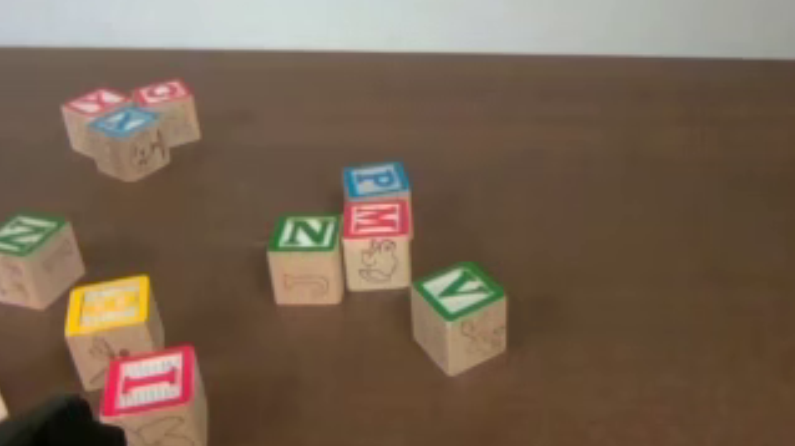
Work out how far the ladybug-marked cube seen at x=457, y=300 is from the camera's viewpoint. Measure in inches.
approximately 13.0 inches
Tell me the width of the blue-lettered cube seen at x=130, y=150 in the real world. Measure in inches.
approximately 1.5 inches
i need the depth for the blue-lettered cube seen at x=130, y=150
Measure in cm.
approximately 45.7 centimeters
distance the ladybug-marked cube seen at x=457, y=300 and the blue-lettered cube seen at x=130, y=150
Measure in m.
approximately 0.237 meters
